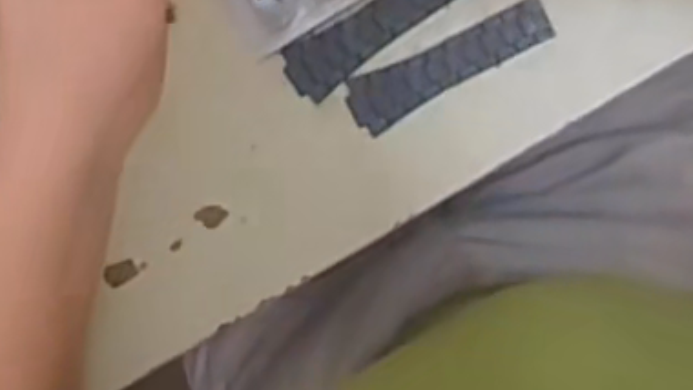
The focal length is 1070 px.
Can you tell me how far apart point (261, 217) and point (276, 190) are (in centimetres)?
1.3

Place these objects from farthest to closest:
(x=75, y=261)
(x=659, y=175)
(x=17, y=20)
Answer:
(x=659, y=175) → (x=75, y=261) → (x=17, y=20)

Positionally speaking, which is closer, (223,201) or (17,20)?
(17,20)

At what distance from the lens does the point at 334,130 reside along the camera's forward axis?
43.7cm

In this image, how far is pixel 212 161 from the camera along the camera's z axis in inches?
17.45

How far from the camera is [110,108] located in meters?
0.329

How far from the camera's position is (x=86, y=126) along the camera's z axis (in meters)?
0.327

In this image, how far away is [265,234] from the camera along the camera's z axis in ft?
1.459

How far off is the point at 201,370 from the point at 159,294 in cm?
20.8

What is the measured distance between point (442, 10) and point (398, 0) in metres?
0.021

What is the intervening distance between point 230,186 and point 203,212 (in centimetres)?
1.6

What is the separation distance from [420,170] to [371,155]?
2.1cm

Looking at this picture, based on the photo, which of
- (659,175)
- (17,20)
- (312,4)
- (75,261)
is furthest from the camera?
(659,175)

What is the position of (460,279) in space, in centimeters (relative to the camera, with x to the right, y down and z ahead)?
(6.0, 4.5, 56.3)

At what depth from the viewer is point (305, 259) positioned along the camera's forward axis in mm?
444

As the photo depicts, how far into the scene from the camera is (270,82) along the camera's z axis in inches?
17.15

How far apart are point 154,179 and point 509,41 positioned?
15.6 cm

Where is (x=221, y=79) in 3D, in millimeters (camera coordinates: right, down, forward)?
(-51, -47, 437)

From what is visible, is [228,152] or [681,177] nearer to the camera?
[228,152]

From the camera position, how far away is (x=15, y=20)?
0.323 meters

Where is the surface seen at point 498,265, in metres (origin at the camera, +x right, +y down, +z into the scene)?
(0.080, 0.037, 0.562)

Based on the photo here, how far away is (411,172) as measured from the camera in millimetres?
437

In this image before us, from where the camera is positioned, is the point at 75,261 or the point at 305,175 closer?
the point at 75,261
